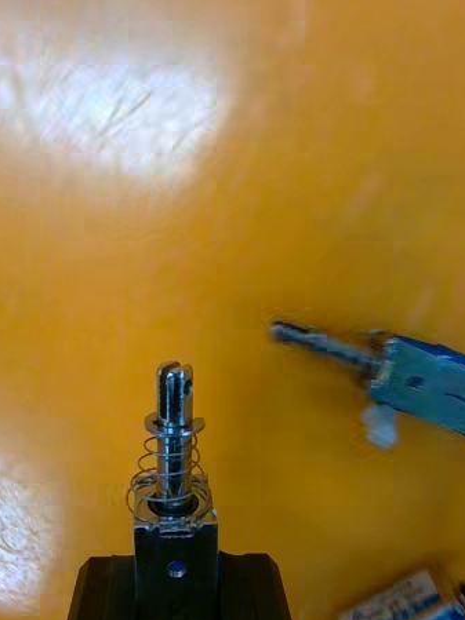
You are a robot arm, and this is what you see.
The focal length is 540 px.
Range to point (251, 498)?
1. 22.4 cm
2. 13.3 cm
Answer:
2
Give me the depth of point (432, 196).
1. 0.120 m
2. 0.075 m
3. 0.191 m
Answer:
1
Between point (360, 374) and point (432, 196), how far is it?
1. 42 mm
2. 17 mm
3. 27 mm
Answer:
1
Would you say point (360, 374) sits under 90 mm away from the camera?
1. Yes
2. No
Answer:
2
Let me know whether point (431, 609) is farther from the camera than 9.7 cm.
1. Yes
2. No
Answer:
1
